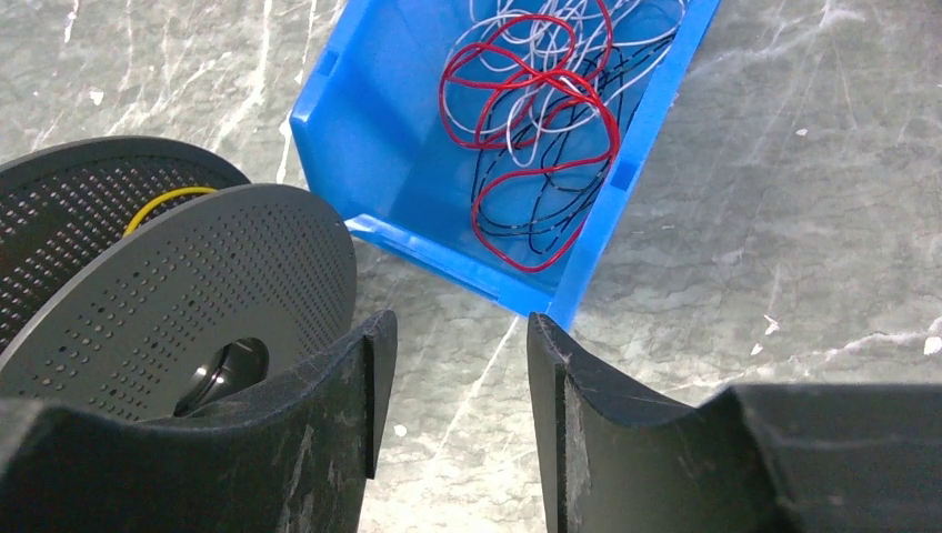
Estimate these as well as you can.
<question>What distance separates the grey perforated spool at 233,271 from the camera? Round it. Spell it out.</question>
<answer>nineteen centimetres</answer>
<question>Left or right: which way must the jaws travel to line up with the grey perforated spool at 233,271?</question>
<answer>left</answer>
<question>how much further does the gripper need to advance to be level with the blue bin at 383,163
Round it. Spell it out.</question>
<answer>fifteen centimetres</answer>
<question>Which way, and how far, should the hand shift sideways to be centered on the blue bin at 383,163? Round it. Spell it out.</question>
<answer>left by five centimetres</answer>
